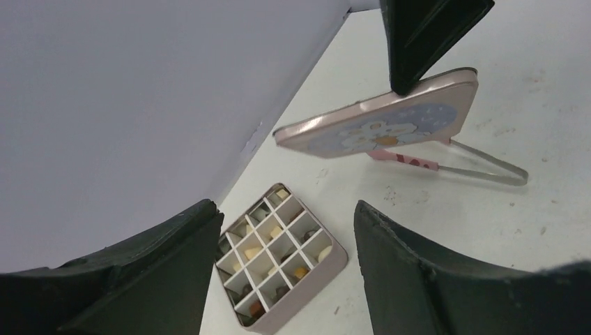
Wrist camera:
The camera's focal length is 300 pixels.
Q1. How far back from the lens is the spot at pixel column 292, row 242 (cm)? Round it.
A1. That's 49 cm.

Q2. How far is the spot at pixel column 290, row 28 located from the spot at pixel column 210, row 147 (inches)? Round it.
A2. I get 14 in.

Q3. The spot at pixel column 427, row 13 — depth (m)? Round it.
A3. Maybe 0.20 m.

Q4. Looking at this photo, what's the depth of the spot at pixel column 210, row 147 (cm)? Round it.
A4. About 67 cm.

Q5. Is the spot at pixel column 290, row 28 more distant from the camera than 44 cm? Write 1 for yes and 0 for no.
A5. 1

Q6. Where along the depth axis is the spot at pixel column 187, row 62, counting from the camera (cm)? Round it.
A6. Around 59 cm.

